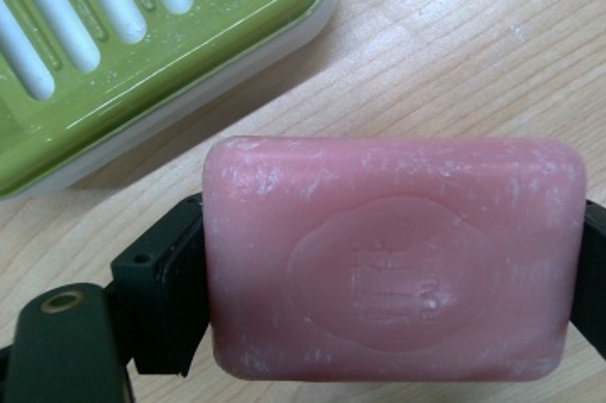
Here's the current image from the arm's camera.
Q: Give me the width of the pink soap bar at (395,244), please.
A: 1.9 inches
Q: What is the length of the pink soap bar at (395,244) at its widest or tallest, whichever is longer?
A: 2.8 inches
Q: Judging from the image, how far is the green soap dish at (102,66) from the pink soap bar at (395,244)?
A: 4.3 inches
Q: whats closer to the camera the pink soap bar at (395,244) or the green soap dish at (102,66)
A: the pink soap bar
